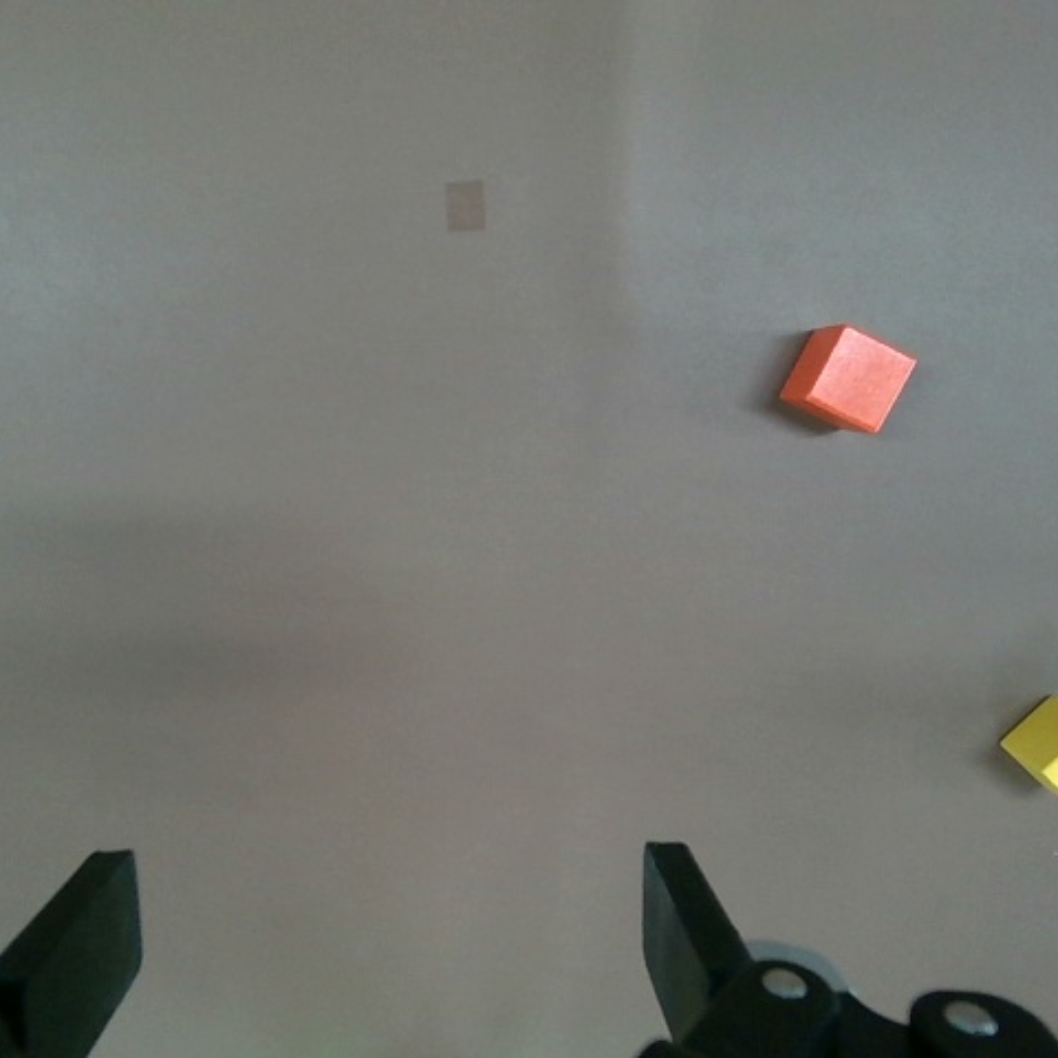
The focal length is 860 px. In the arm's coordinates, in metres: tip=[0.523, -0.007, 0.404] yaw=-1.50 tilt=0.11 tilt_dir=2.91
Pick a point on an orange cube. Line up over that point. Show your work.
Orange cube: pixel (847, 380)
Going straight down, the gripper lands at: (455, 511)
Error right in the image ≈ 0.234 m
Error up in the image ≈ 0.083 m
Image right, in the arm's axes = (cos(yaw), sin(yaw)) = (cos(-1.50), sin(-1.50)) = (0.071, -0.997)
Image up, in the arm's axes = (-sin(yaw), cos(yaw)) = (0.997, 0.071)
Move = error right · image right + error up · image up = 0.234 · (0.071, -0.997) + 0.083 · (0.997, 0.071) = (0.099, -0.227) m
New position = tip + move = (0.523, -0.007) + (0.099, -0.227) = (0.622, -0.234) m
Distance to move = √(0.099² + (-0.227)²) = 0.248 m
Lined up to begin with (within 0.02 m)? 0.248 ≥ 0.02, so no
